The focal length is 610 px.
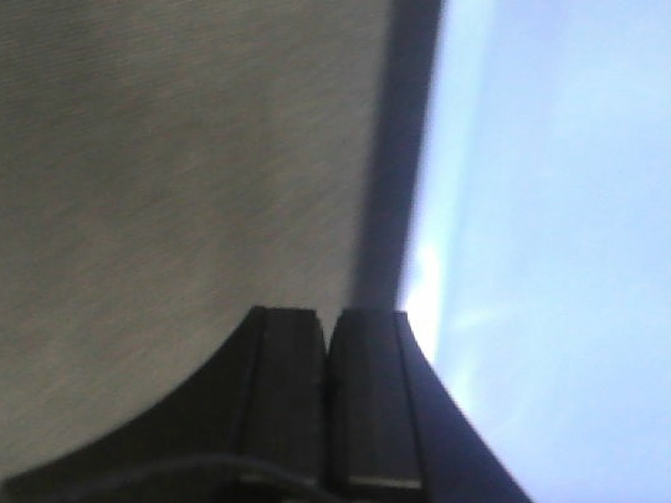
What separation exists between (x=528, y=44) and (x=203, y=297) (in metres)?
0.14

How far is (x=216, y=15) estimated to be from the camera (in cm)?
20.2

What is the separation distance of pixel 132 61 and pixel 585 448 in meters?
0.22

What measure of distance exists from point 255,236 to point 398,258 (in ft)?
0.17

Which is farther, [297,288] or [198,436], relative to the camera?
[297,288]

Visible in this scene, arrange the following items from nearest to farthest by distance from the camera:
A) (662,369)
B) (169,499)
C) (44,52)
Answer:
(169,499), (44,52), (662,369)

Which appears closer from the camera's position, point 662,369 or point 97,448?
point 97,448

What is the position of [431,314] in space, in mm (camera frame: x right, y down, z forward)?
(36, 24, 235)

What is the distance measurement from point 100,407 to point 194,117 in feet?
0.34

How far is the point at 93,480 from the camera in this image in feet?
0.21

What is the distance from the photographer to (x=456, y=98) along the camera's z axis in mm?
227

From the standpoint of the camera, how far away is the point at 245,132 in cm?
20.5

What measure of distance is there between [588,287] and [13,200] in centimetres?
20.4

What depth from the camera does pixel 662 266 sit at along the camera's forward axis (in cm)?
23.8

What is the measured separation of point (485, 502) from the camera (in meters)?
0.07

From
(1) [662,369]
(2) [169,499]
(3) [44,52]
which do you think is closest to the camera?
(2) [169,499]

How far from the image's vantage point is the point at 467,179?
229 mm

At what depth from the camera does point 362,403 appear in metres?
0.08

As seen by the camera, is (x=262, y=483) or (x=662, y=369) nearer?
(x=262, y=483)

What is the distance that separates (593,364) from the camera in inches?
9.27

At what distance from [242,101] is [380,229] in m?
0.07

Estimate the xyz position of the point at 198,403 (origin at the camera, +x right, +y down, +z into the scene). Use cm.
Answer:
(-1.8, 1.9, 8.0)

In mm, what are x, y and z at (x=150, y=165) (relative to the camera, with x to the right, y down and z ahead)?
(-62, -29, 204)
